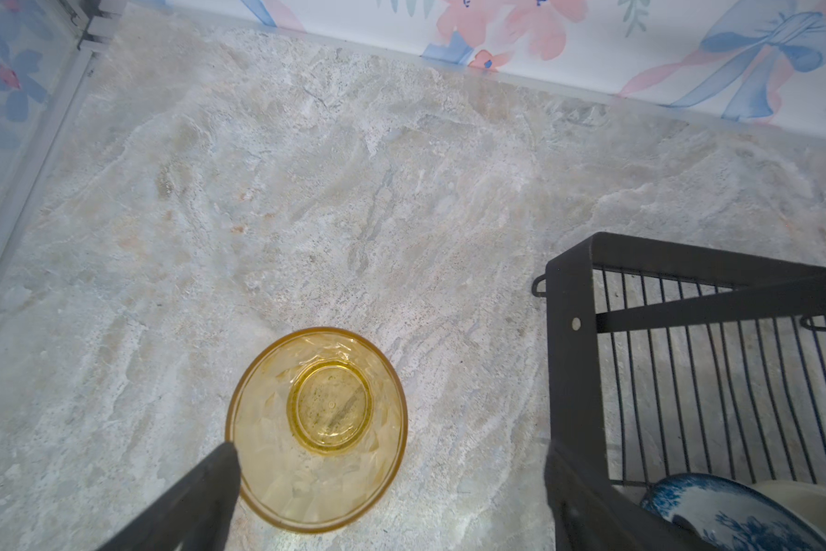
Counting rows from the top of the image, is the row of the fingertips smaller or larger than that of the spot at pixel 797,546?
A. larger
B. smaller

B.

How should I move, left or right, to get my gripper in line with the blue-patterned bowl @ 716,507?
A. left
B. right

B.

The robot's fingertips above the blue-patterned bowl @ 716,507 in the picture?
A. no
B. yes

B.

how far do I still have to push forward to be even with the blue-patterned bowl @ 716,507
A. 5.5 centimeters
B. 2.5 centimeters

A.

